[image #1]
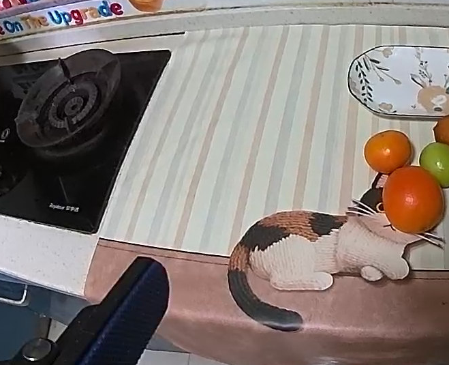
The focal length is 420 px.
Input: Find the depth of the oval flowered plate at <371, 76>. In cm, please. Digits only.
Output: 64.2
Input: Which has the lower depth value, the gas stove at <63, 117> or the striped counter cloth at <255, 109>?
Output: striped counter cloth
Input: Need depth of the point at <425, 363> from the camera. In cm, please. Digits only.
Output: 49.1
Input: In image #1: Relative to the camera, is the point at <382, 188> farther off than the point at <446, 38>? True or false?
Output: false
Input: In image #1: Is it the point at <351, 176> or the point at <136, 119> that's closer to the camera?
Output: point at <351, 176>
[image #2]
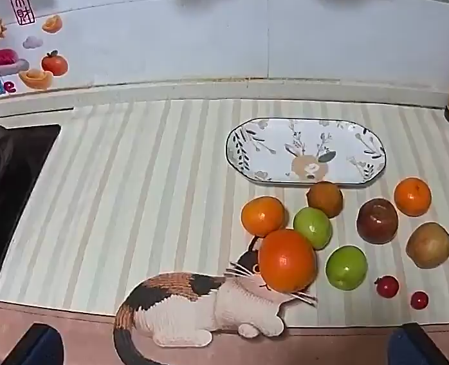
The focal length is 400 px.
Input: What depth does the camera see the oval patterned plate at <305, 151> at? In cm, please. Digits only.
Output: 69.1
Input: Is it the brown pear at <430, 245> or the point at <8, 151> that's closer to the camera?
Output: brown pear at <430, 245>
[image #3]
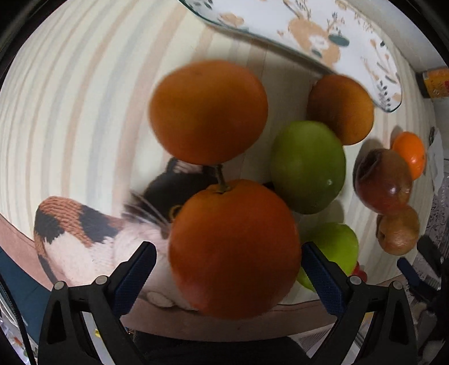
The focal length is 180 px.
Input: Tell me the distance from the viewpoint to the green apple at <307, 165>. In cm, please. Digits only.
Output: 8.8
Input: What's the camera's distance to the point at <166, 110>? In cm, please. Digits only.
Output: 7.2
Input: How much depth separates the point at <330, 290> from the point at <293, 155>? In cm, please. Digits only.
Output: 2.9
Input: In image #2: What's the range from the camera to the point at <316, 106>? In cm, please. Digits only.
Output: 78.4
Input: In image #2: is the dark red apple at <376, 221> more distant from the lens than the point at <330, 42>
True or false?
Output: false
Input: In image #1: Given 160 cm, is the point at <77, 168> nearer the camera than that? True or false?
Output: true
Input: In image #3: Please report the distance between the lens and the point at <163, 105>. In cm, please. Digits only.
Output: 7.1
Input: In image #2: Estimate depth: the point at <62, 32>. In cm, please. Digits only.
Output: 71.1
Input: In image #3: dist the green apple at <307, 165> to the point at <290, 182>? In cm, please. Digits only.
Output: 1.4
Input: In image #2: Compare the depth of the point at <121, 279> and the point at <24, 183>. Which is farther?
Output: point at <24, 183>
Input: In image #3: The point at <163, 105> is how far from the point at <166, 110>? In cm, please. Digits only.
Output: 0.3
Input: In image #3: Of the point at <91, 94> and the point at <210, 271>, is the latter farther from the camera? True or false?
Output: false
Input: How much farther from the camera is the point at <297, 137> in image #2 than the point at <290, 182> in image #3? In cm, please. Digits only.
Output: 62.0
